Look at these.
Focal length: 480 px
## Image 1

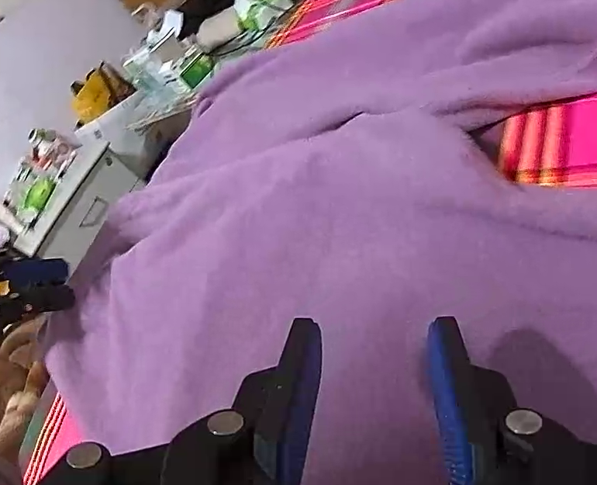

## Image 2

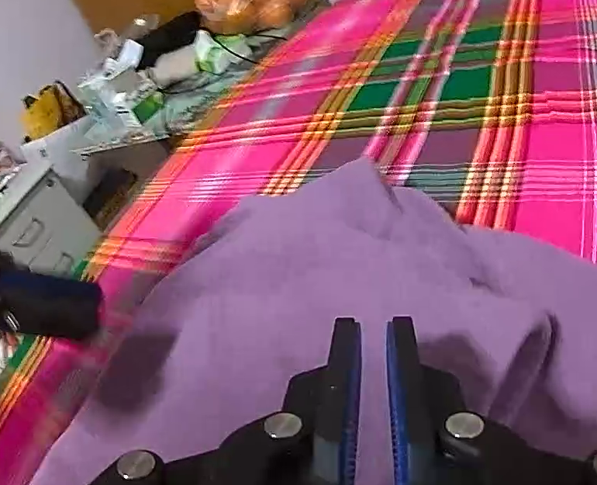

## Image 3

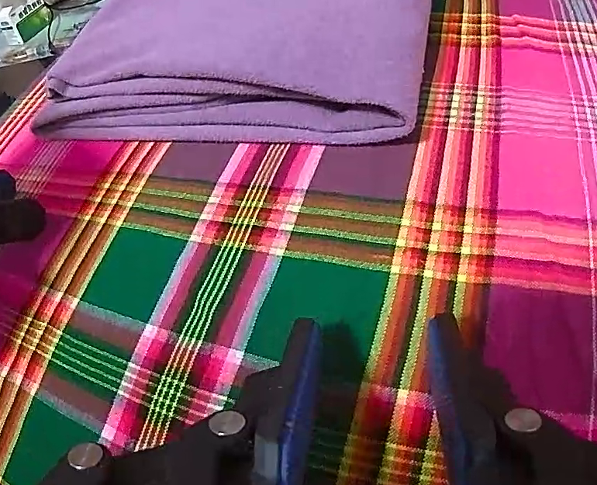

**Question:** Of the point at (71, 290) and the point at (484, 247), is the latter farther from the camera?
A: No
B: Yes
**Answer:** A

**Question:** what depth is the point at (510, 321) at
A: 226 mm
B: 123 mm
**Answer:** B

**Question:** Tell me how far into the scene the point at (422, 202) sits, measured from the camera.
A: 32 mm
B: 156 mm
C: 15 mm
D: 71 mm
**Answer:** B

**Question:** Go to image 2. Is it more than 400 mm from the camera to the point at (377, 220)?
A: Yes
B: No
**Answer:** B

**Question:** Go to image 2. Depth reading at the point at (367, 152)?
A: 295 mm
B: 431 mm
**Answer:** A

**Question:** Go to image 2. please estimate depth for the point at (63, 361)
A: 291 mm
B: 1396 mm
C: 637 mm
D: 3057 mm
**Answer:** A

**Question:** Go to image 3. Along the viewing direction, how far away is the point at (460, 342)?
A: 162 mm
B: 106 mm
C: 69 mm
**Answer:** B

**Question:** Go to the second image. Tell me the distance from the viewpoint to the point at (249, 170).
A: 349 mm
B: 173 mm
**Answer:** A

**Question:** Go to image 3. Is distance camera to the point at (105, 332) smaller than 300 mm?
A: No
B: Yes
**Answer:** B

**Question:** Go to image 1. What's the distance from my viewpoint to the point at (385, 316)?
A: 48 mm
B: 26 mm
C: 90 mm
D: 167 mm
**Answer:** D

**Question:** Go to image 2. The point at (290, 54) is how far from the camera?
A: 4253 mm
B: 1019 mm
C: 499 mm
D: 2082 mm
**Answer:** C

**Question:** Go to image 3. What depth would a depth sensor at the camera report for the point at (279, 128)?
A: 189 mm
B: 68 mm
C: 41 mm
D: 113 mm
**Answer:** A

